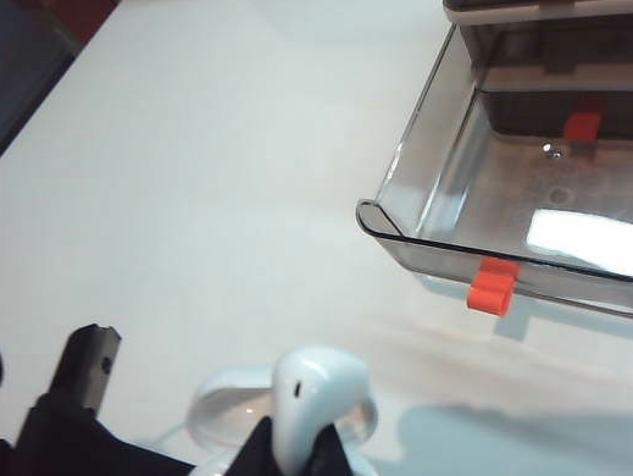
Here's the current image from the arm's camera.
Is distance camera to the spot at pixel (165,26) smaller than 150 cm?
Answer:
yes
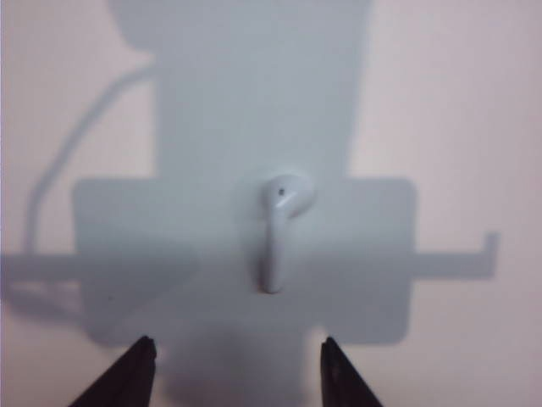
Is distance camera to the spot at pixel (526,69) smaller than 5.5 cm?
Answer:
no
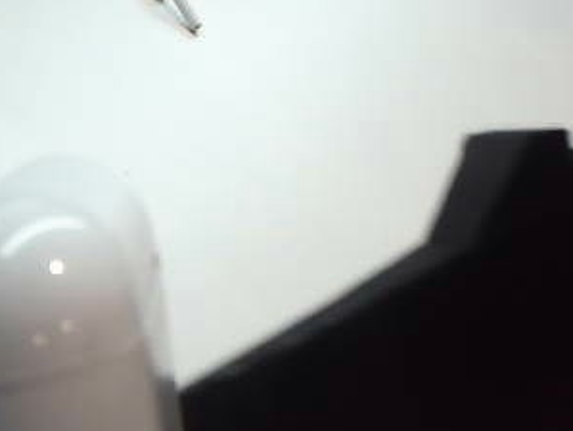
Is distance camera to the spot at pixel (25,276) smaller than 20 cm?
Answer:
yes
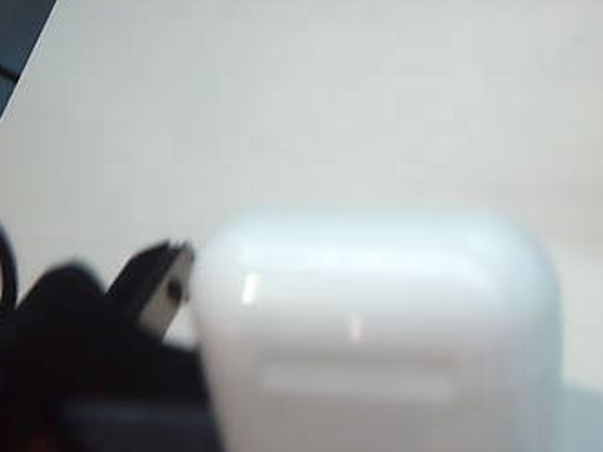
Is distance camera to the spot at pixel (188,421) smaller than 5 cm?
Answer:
no
